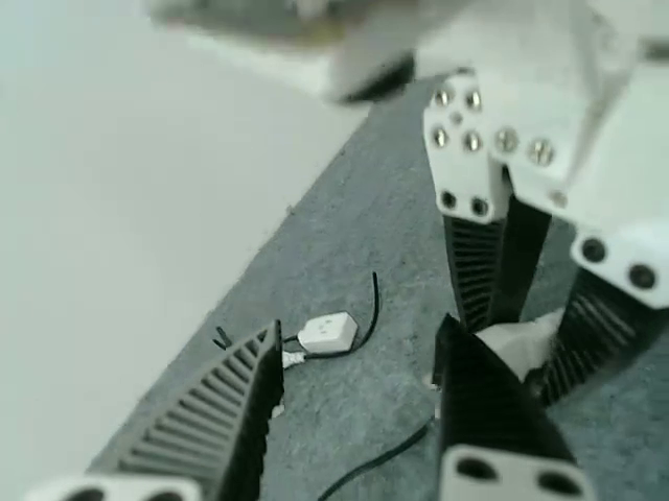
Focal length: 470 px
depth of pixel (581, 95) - 3.4 inches
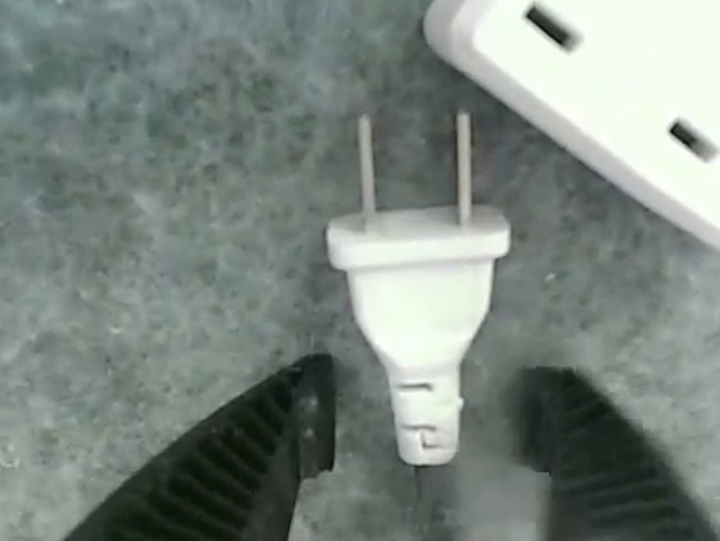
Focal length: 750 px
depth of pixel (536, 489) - 5.1 inches
